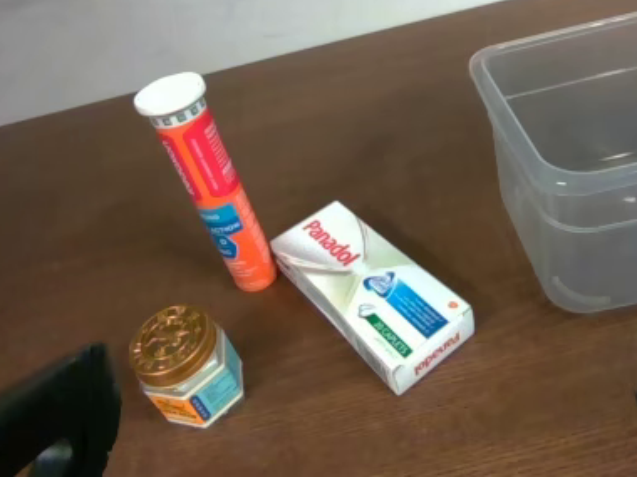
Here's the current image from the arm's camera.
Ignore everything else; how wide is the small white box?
52 mm
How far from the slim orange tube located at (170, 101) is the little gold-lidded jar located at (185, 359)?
118 mm
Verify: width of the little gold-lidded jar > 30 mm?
yes
